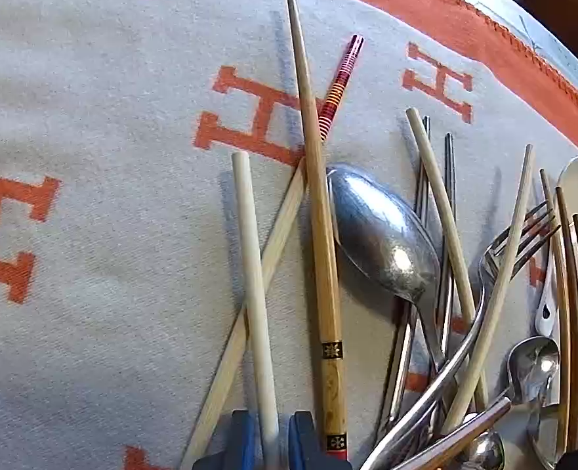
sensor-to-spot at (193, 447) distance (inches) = 4.3
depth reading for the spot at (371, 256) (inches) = 5.6
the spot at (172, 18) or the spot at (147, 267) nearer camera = spot at (147, 267)
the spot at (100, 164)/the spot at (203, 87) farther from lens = spot at (203, 87)
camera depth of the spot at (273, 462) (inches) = 4.5
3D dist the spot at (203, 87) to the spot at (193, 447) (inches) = 5.3
